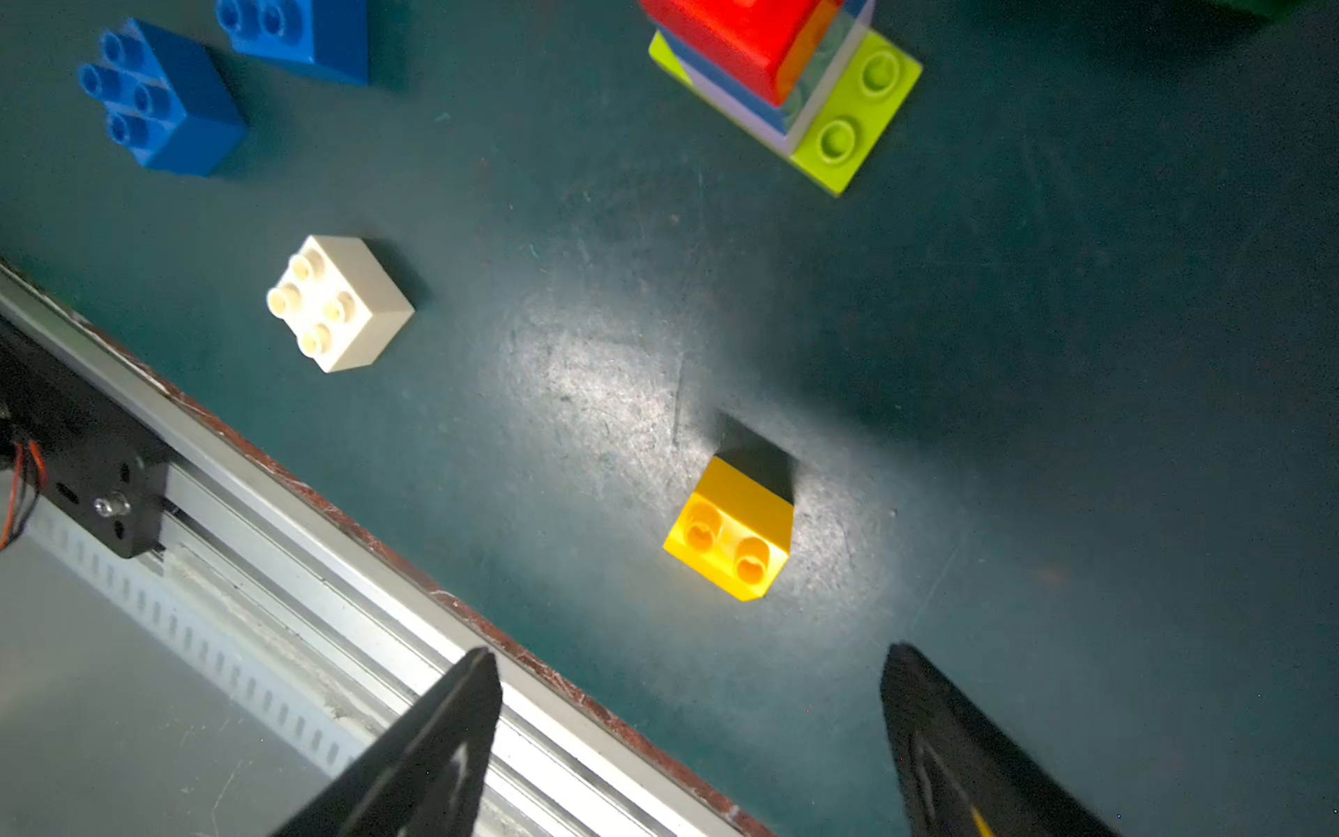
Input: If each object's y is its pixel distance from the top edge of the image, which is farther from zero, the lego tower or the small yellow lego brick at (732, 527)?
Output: the small yellow lego brick
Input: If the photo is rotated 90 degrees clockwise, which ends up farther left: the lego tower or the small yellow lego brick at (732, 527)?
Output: the small yellow lego brick
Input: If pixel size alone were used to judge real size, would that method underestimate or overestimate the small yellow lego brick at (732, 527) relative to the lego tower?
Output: underestimate
